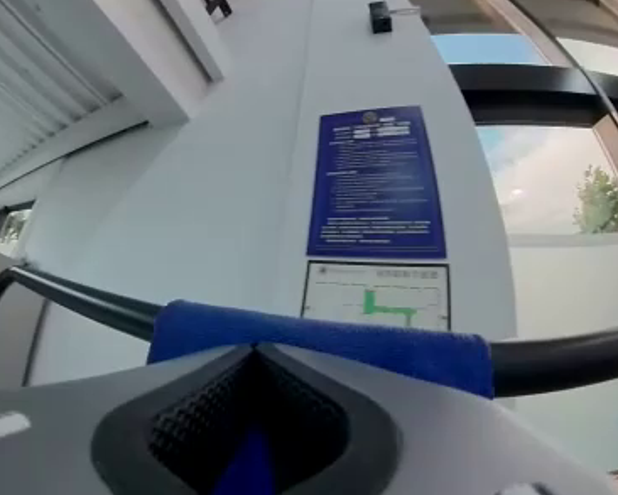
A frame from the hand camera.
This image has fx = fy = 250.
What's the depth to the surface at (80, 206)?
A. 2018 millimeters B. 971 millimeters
B
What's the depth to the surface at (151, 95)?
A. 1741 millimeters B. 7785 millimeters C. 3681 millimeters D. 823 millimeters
D
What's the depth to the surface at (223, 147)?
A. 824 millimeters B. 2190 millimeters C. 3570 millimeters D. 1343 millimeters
A
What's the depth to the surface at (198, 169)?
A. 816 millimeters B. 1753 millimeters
A
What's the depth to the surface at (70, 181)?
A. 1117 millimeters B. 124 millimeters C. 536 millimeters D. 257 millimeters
A
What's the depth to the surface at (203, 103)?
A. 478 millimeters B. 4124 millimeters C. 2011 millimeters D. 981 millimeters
D
